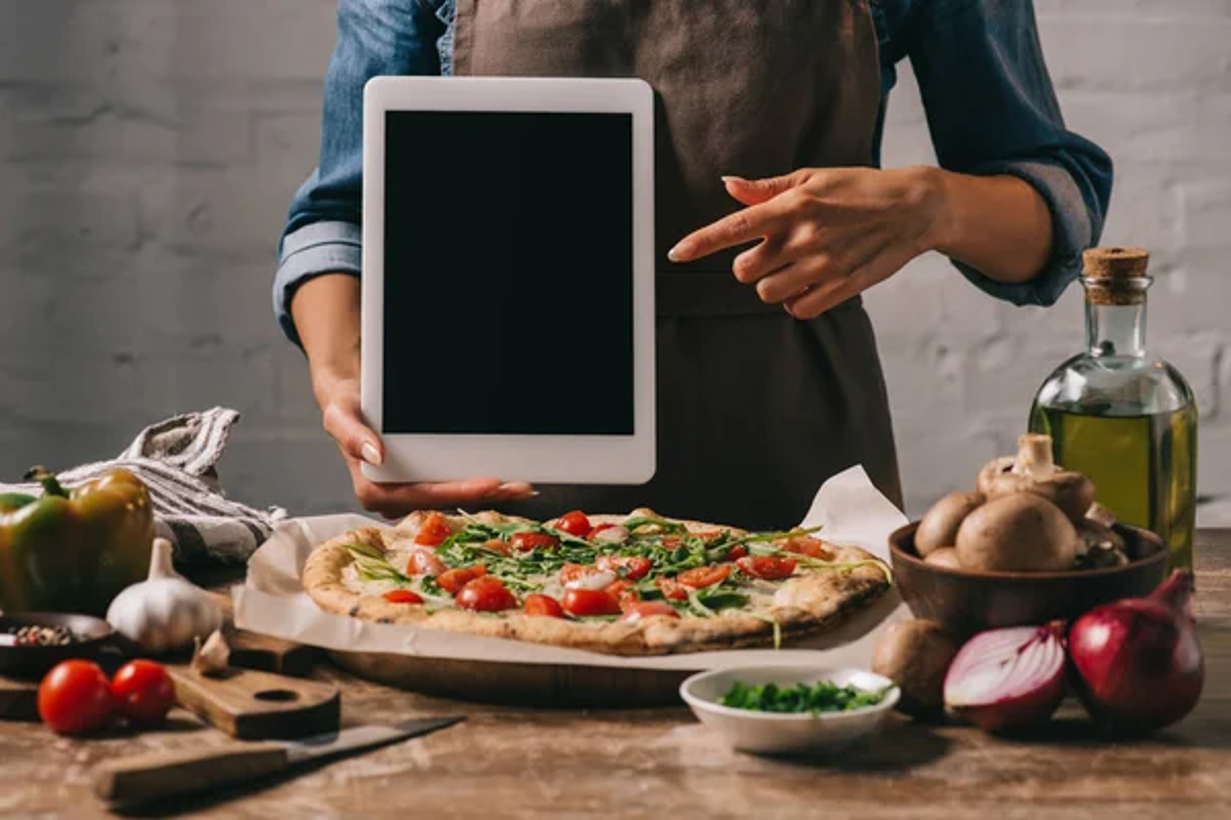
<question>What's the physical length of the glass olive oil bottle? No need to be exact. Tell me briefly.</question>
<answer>0.2m or so.</answer>
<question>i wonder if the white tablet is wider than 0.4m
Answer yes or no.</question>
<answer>No.</answer>
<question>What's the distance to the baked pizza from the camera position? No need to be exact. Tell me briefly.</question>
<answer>Approximately 1.5m.</answer>
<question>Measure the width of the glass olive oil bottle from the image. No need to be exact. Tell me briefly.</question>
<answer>0.1m or so.</answer>
